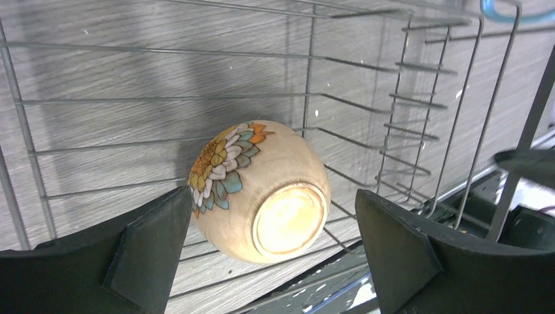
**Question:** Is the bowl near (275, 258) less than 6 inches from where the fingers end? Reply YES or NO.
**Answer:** YES

